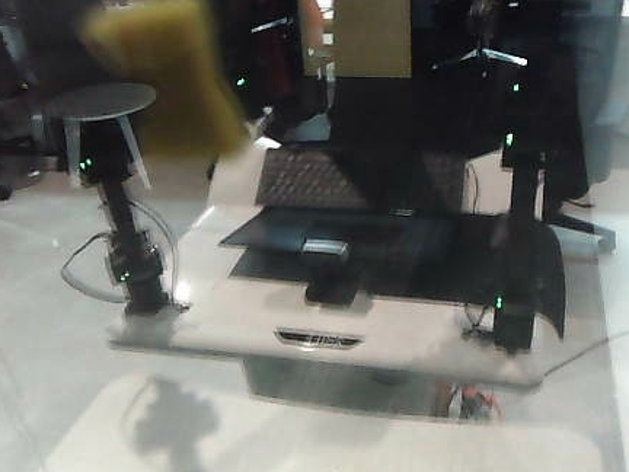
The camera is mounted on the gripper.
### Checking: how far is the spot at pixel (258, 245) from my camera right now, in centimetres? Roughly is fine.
129

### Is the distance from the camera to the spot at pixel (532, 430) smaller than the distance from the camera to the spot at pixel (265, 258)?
yes

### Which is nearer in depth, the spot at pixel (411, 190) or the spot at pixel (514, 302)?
spot at pixel (514, 302)

